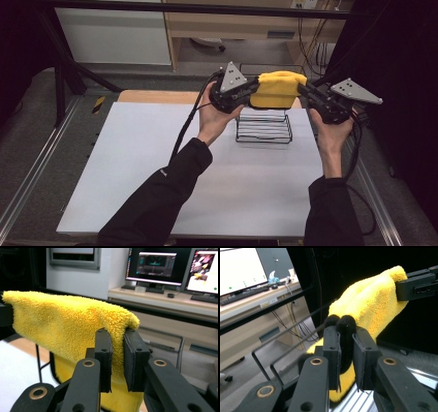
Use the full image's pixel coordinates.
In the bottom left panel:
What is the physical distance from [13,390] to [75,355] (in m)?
0.399

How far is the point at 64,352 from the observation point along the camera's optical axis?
0.152 metres

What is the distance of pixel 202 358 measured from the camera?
1861 mm

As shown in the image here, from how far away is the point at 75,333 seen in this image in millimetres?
143

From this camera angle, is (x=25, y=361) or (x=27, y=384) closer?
(x=27, y=384)

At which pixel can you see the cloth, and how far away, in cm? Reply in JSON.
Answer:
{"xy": [70, 326], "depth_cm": 14.3}

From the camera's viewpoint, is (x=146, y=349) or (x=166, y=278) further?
(x=166, y=278)

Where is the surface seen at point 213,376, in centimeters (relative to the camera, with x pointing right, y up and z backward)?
(107.7, -47.5, -157.1)

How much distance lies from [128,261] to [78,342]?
69.81 inches

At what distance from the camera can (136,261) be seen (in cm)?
166.5

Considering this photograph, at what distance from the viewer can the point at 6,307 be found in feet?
0.431

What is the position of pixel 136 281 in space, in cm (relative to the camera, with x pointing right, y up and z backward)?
(31.9, 56.7, -173.6)

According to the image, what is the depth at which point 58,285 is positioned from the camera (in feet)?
5.536

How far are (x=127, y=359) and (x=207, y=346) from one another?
1417 millimetres

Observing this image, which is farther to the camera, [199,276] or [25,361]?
[199,276]

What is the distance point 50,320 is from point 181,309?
1.244 m

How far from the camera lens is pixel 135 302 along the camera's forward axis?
1.372 meters

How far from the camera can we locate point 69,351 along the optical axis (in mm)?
147
